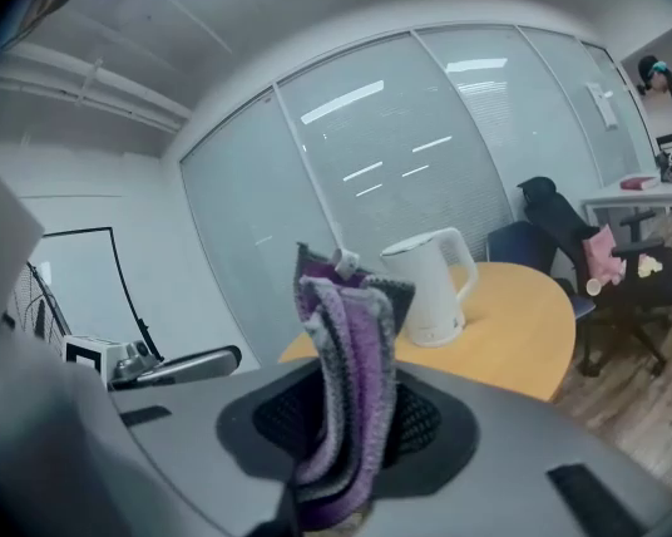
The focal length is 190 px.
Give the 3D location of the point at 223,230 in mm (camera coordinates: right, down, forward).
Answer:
(-853, -283, 1328)

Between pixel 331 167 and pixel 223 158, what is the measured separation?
873mm

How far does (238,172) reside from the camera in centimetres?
121.4

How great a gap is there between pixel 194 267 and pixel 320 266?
64.75 inches

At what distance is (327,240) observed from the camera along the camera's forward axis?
3.828ft

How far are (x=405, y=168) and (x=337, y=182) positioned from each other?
411 millimetres

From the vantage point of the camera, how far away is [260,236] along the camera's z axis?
4.155 feet

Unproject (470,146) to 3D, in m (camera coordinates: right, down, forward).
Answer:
(0.797, -0.739, 0.848)

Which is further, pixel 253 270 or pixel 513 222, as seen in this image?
pixel 253 270

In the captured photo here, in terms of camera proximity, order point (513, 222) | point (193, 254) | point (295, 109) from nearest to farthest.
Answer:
point (513, 222)
point (295, 109)
point (193, 254)

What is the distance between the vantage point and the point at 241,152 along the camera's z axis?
118.2 centimetres

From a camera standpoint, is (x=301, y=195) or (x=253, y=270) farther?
(x=253, y=270)

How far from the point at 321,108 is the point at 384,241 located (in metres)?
0.961

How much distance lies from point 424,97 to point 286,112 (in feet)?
2.983

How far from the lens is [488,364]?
273 mm

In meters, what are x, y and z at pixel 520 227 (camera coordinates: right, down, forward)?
(1.065, -0.232, 0.793)

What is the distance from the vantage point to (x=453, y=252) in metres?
1.002

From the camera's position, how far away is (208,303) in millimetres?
1334

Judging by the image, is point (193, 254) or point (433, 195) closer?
point (433, 195)

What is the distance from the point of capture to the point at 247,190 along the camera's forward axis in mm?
1223

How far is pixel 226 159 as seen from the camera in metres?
1.219

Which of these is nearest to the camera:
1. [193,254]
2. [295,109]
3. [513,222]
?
[513,222]

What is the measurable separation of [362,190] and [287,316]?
997 mm
